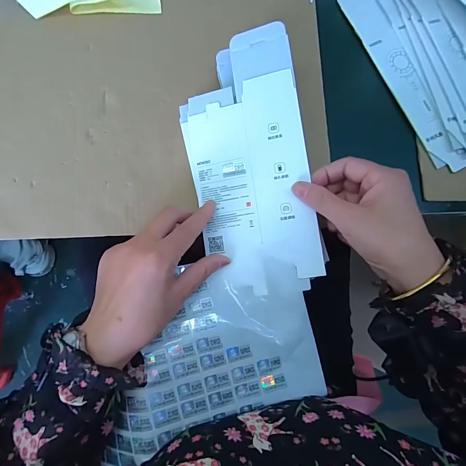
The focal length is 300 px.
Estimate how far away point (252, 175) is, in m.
0.316
